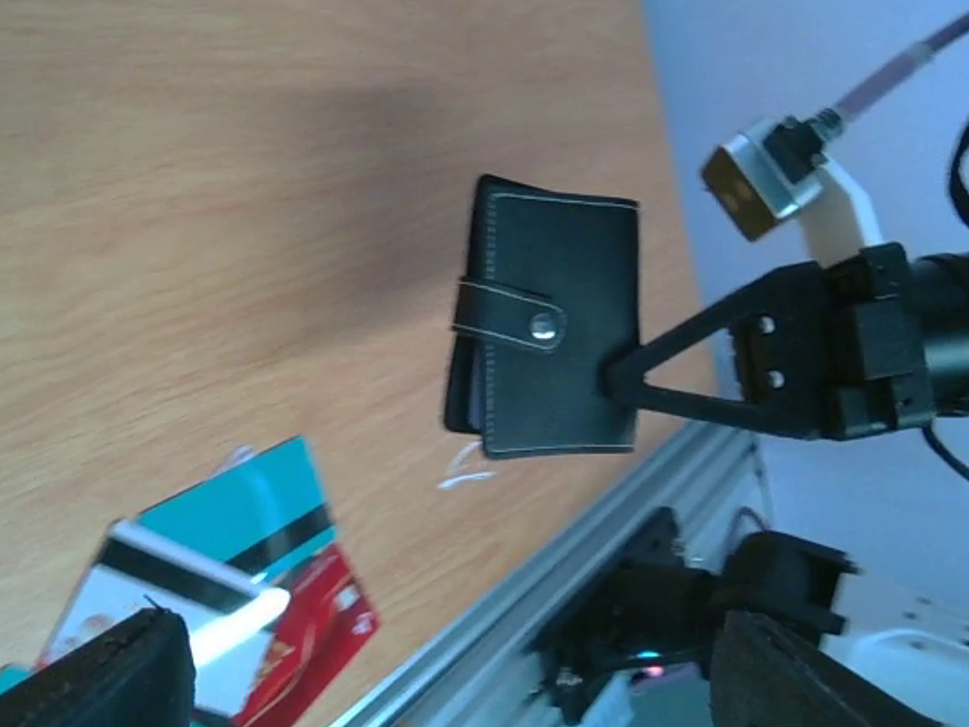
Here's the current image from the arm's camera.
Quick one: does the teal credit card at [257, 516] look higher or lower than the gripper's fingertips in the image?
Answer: higher
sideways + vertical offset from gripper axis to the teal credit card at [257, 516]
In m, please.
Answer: 0.087 left and 0.112 down
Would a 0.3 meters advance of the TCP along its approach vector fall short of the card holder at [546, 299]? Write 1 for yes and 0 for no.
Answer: 0
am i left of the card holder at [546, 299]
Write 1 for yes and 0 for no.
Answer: 1
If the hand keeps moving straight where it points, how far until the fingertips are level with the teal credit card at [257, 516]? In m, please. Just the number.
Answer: 0.186
